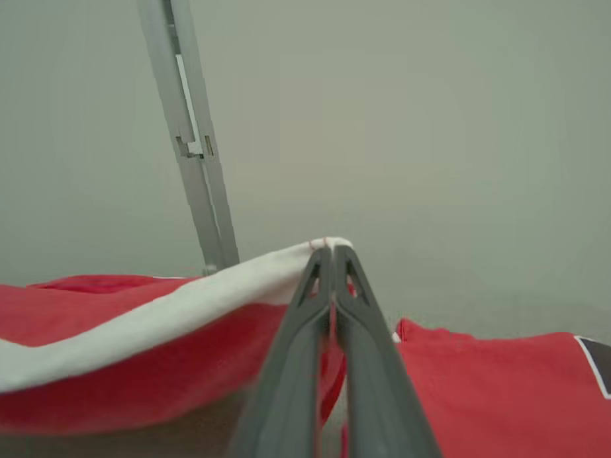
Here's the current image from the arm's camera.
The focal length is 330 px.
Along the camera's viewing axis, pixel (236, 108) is 0.56m out.
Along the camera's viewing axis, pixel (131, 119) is 0.59m out.
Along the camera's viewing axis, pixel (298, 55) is 0.51m out.
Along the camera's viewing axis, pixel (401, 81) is 0.50m out.
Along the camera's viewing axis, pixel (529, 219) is 0.56m out.
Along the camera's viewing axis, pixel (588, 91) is 0.46m out.
